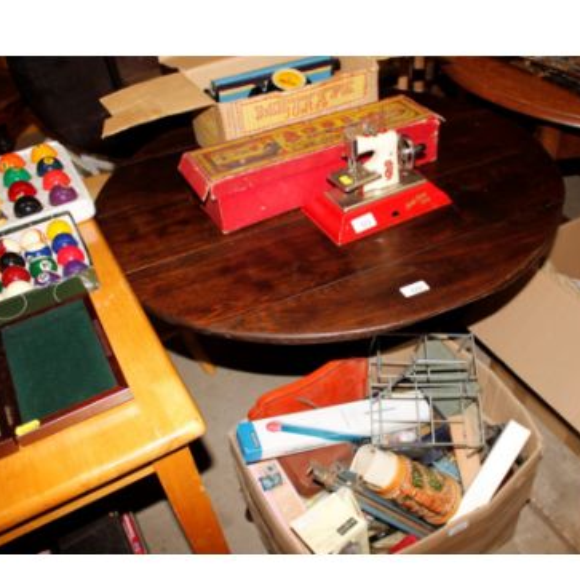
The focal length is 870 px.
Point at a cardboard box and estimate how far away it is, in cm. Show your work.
Position in the image: (449, 534)
Endpoints: (248, 508), (536, 470)
Size in pixels = √((536 - 248)² + (508 - 470)²) = 290 px
Actual size ≈ 45.2 cm
Depth = focal length · actual size / size in pixels = 870 · 45.2 / 290 = 135.6 cm
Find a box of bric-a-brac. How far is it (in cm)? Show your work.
Position in the image: (390, 452)
Endpoints: (237, 468), (537, 436)
Size in pixels = √((537 - 237)² + (468 - 436)²) = 302 px
Actual size ≈ 48.8 cm
Depth = focal length · actual size / size in pixels = 870 · 48.8 / 302 = 140.6 cm
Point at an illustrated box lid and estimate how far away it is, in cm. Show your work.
Position in the image: (301, 147)
Endpoints: (186, 176), (432, 112)
Size in pixels = √((432 - 186)² + (176 - 112)²) = 254 px
Actual size ≈ 39.5 cm
Depth = focal length · actual size / size in pixels = 870 · 39.5 / 254 = 135.3 cm
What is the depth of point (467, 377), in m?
1.480
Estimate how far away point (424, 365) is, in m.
1.511
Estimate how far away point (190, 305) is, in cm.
123.1
